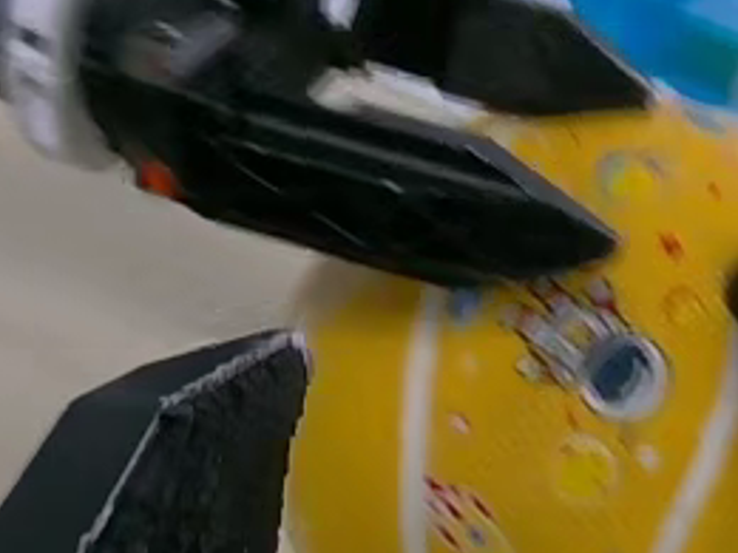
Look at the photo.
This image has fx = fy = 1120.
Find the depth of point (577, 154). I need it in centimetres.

around 24.5 centimetres

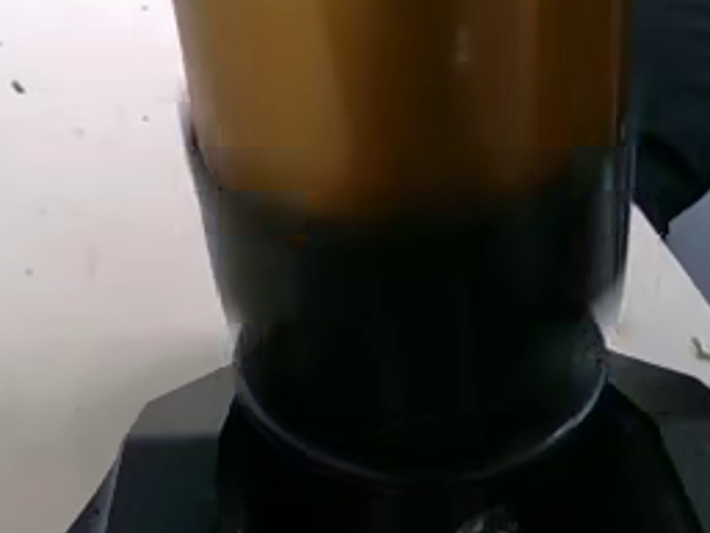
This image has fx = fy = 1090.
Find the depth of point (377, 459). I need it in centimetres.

around 7.3 centimetres

